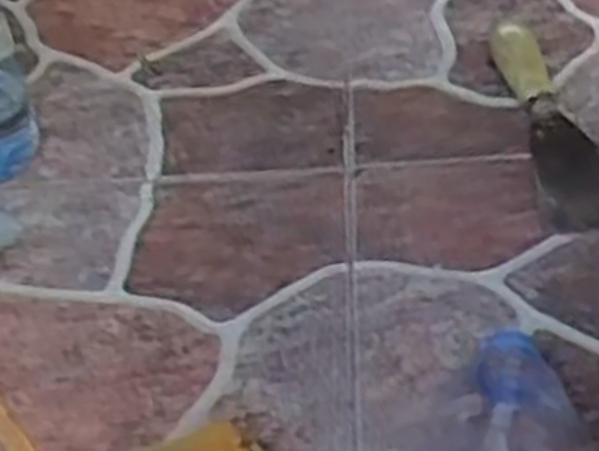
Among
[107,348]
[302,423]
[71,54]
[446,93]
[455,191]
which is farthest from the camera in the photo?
[71,54]

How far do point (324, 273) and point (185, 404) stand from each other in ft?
0.367

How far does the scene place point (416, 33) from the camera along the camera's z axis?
817 millimetres

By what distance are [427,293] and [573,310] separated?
79 mm

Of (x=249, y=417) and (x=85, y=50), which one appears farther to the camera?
(x=85, y=50)

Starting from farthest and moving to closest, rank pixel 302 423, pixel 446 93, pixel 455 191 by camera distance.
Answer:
pixel 446 93
pixel 455 191
pixel 302 423

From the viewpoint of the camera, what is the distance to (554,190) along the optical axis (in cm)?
65.8

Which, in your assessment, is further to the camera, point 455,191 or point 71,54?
point 71,54

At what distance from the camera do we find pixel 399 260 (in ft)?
2.052

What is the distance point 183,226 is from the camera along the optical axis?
67.5cm

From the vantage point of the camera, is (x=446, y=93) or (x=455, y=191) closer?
(x=455, y=191)

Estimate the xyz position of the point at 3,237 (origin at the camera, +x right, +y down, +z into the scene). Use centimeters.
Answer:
(-16.9, 0.7, 65.7)

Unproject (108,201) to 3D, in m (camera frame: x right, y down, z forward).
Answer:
(-0.117, -0.015, 0.702)

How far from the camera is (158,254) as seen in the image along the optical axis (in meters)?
0.656

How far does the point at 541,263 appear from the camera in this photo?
0.617 metres

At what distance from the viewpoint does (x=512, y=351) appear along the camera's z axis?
52.9 cm

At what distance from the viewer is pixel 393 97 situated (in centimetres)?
75.4

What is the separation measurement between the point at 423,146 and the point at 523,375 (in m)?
0.218

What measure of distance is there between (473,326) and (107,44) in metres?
0.401

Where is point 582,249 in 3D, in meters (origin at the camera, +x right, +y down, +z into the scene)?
(0.161, 0.014, 0.621)

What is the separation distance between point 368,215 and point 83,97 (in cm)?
25.4

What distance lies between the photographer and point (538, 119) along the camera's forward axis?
0.713 meters

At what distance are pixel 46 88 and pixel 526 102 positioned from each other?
34.0cm
